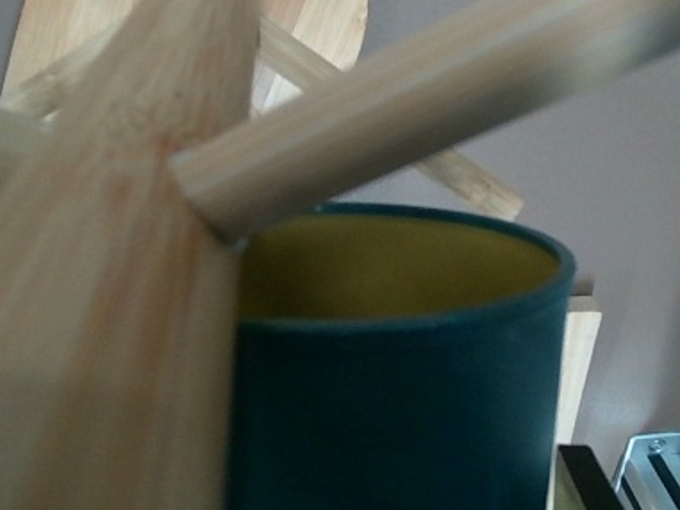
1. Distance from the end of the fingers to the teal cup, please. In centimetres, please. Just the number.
8.5
